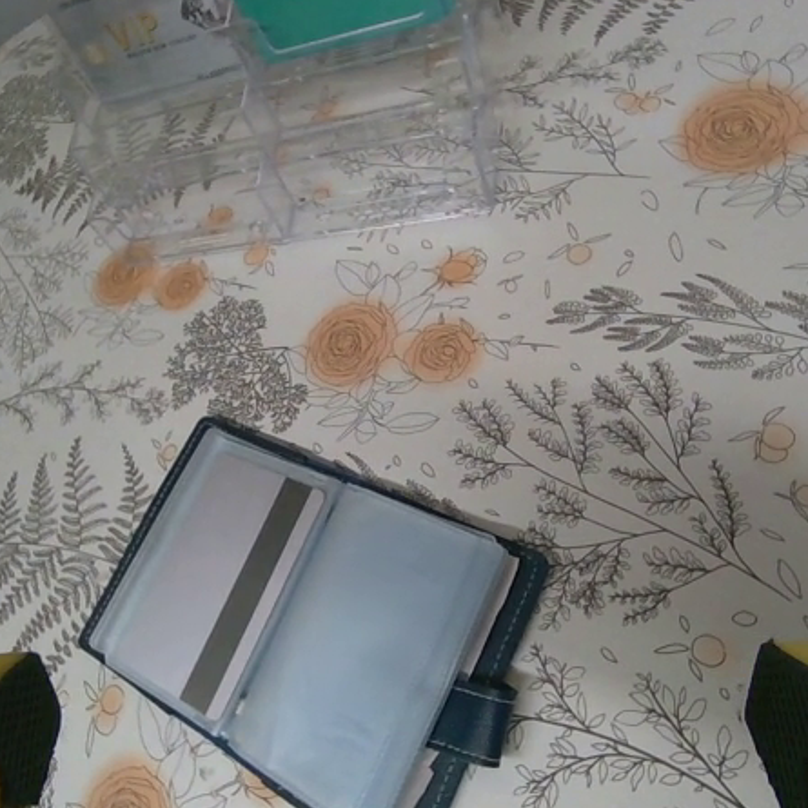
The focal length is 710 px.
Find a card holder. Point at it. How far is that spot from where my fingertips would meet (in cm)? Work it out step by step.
Where the fingertips would meet: pixel (404, 681), depth ≈ 9.3 cm
Card holder: pixel (311, 616), depth ≈ 23.8 cm
Ahead = object depth - fingertip depth = 23.8 - 9.3 = 14.5 cm
Right of the fingertips ≈ -3.0 cm
Down from the fingertips ≈ 3.3 cm
Straight-line distance = sqrt(ahead^2 + right^2 + down^2) = sqrt(14.5^2 + (-3.0)^2 + 3.3^2) = 15.2 cm
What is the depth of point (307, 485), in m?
0.261
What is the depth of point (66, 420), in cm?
33.8
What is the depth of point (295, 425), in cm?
28.8
